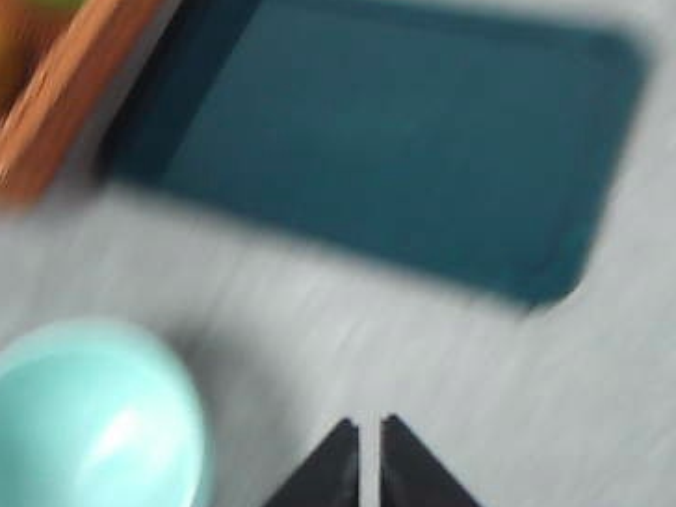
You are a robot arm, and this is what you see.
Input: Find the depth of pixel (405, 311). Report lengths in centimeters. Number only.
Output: 38.9
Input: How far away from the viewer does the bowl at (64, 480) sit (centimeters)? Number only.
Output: 39.6
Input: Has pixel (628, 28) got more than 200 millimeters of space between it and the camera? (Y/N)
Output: Y.
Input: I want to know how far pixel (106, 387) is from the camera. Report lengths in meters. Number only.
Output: 0.396
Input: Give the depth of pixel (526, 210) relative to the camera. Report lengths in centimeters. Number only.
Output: 39.1
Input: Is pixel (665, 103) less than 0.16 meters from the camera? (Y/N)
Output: N.
